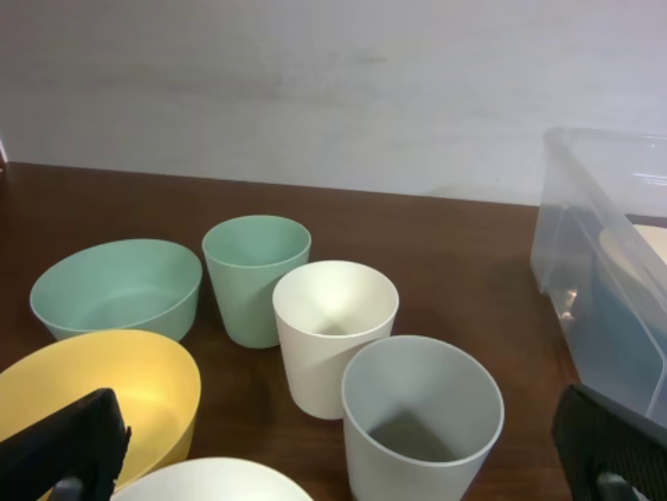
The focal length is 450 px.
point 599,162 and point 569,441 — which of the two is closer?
point 569,441

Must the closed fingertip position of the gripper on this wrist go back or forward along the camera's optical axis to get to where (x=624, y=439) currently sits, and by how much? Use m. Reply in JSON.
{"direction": "back", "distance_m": 0.023}

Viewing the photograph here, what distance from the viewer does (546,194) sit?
415 millimetres

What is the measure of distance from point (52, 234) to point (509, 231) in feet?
1.709

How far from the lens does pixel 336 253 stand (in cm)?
48.1

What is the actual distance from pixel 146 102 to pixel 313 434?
506mm

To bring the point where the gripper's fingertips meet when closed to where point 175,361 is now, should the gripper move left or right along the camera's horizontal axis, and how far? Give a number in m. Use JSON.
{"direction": "left", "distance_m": 0.100}

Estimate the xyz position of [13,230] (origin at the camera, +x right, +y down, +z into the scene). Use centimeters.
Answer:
(-35.5, -2.2, 50.6)

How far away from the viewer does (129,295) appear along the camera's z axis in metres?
0.399

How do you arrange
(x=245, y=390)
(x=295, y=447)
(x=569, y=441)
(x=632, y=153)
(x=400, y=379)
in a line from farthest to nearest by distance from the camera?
(x=632, y=153), (x=245, y=390), (x=295, y=447), (x=400, y=379), (x=569, y=441)

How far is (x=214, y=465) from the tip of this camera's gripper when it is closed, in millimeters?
152

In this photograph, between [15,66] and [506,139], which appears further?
[15,66]

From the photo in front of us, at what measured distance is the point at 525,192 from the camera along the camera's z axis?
0.597 meters

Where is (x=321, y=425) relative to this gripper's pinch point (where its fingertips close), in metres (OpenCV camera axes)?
(-0.009, 0.080, 0.200)

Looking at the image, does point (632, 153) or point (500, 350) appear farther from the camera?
point (632, 153)

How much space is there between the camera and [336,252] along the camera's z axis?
0.483 metres

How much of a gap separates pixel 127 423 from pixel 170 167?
1.435 ft

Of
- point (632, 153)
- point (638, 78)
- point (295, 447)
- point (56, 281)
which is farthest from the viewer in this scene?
point (638, 78)

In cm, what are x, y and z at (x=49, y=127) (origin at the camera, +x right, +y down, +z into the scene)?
(-40.2, -17.4, 64.4)

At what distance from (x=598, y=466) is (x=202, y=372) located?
29.6 cm

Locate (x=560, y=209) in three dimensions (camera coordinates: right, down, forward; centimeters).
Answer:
(19.0, -3.4, 37.1)

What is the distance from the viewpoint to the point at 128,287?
0.401 metres

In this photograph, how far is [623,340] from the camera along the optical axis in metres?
0.254

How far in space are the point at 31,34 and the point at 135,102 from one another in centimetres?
14.8

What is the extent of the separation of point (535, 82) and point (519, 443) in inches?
16.67

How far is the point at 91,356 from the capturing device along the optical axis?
0.289 meters

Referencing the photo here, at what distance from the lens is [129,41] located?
0.571 metres
